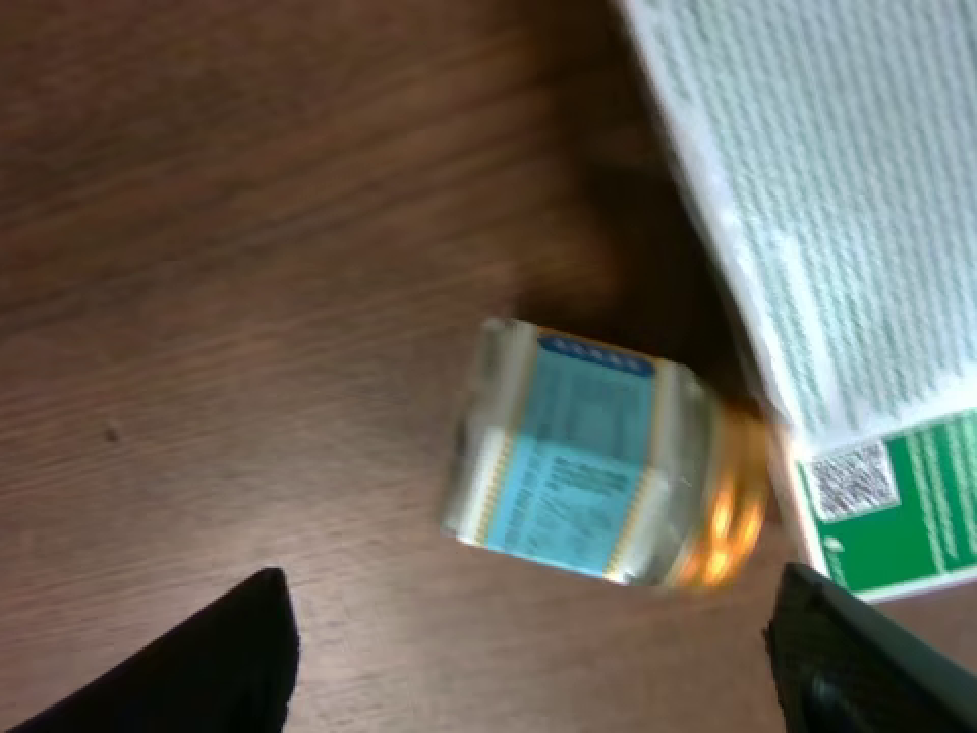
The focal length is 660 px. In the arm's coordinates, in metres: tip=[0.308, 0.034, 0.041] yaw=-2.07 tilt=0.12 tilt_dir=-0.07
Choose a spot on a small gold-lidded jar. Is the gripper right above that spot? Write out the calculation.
Small gold-lidded jar: at (611, 467)
Where the gripper would land: (539, 543)
Error right in the image ≈ 0.011 m
Error up in the image ≈ 0.015 m
Image right, in the arm's axes = (cos(yaw), sin(yaw)) = (cos(-2.07), sin(-2.07)) = (-0.479, -0.878)
Image up, in the arm's axes = (-sin(yaw), cos(yaw)) = (0.878, -0.479)
Move = error right * image right + error up * image up = 0.011 * (-0.479, -0.878) + 0.015 * (0.878, -0.479) = (0.008, -0.017) m
Target = tip + move = (0.308, 0.034) + (0.008, -0.017) = (0.316, 0.017) m
Distance to move = sqrt(0.008^2 + (-0.017)^2) = 0.019 m
Lined up (within 0.02 m)? 0.019 < 0.02, so yes
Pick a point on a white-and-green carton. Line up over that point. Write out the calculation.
White-and-green carton: at (843, 102)
Where the gripper would land: (539, 543)
Error right in the image ≈ 0.042 m
Error up in the image ≈ 0.069 m
Image right, in the arm's axes = (cos(yaw), sin(yaw)) = (cos(-2.07), sin(-2.07)) = (-0.479, -0.878)
Image up, in the arm's axes = (-sin(yaw), cos(yaw)) = (0.878, -0.479)
Move = error right * image right + error up * image up = 0.042 * (-0.479, -0.878) + 0.069 * (0.878, -0.479) = (0.040, -0.070) m
Target = tip + move = (0.308, 0.034) + (0.040, -0.070) = (0.348, -0.036) m
Distance to move = sqrt(0.040^2 + (-0.070)^2) = 0.081 m
Lined up already (within 0.02 m)? 0.081 >= 0.02, so no
